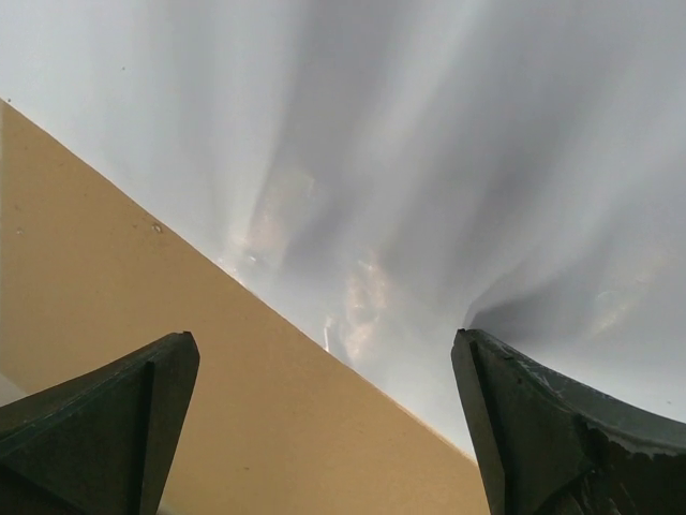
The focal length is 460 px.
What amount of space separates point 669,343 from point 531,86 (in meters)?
0.089

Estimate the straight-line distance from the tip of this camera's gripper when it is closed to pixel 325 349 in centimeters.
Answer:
5.8

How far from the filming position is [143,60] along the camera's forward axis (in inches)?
6.49

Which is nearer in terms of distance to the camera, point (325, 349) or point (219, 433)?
point (325, 349)

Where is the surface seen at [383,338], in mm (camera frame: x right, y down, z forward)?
(16, 32, 184)

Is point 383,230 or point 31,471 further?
point 383,230

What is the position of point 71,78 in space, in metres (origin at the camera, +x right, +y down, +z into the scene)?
(-0.109, -0.071, 0.185)

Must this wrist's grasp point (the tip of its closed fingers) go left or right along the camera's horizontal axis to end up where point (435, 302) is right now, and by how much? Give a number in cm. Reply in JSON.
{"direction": "right", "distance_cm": 3.9}

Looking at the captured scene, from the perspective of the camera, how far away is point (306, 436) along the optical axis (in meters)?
0.248

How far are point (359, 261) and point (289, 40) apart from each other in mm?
77

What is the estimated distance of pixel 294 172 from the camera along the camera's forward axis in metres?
0.163

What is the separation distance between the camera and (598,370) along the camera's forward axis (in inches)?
5.99

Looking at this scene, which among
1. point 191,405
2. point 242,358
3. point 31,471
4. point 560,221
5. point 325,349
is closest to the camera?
point 31,471

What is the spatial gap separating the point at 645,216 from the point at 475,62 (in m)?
0.062

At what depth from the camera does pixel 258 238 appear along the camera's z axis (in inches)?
7.33

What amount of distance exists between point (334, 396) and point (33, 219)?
0.614ft

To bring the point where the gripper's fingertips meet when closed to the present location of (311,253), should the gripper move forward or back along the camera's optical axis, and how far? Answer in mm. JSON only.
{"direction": "forward", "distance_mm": 31}

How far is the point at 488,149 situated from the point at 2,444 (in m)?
0.125

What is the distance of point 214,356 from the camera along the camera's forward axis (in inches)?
9.62

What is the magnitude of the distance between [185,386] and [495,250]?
0.343 feet

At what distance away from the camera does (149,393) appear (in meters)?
0.113

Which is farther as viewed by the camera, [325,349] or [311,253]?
[325,349]

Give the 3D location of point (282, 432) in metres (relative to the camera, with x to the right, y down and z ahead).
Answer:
(-0.034, 0.098, 0.256)

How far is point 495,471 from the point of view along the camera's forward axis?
0.382 feet

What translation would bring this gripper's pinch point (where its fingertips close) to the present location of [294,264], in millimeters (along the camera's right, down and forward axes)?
(-14, -24, 38)

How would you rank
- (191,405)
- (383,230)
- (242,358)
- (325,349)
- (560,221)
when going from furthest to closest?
(191,405) > (242,358) > (325,349) > (383,230) > (560,221)

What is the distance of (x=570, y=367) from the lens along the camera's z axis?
0.156 m
